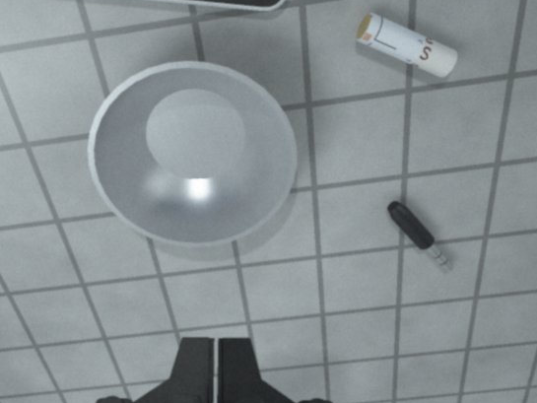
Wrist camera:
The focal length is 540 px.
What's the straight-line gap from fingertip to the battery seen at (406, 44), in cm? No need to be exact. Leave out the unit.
20
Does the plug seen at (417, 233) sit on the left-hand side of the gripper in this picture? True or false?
false
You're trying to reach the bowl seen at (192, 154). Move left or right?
left
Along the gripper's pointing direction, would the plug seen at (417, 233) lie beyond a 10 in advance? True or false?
false
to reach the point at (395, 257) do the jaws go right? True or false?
true
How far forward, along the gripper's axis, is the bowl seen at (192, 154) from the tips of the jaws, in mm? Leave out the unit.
185
